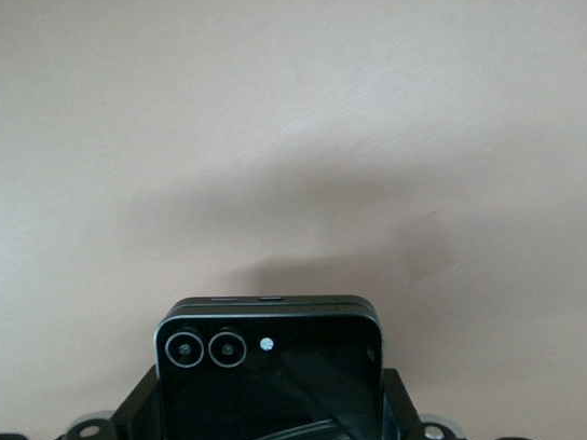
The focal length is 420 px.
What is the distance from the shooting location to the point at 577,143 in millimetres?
189

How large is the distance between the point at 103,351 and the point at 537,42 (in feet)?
0.876

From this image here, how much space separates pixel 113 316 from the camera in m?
0.226

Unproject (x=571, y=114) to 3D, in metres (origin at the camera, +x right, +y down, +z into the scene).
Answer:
(0.127, -0.048, 0.188)

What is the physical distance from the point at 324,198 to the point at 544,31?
0.405 feet

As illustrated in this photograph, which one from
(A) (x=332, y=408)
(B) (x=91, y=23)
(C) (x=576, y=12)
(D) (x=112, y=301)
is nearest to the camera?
(A) (x=332, y=408)

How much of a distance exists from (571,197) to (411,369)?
0.114 m

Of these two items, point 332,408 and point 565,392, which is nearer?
point 332,408

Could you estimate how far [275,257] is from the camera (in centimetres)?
21.2

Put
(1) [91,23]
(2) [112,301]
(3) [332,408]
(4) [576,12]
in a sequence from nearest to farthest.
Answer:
(3) [332,408], (4) [576,12], (1) [91,23], (2) [112,301]

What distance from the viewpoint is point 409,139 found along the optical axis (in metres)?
0.197

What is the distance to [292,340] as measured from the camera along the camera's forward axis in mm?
127

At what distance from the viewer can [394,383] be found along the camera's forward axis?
13.6cm

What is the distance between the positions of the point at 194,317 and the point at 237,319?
0.043ft

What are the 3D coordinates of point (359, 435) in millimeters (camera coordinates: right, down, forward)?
(21, 69, 133)

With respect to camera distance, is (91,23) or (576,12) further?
(91,23)

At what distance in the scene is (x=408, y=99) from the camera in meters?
0.194

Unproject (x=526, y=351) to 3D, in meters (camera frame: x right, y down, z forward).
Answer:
(0.118, 0.066, 0.207)

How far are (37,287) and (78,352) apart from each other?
0.138ft

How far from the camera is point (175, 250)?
0.712 feet

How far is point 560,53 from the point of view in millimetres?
184

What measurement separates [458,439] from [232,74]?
6.79 inches

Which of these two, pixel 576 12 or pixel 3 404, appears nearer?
pixel 576 12
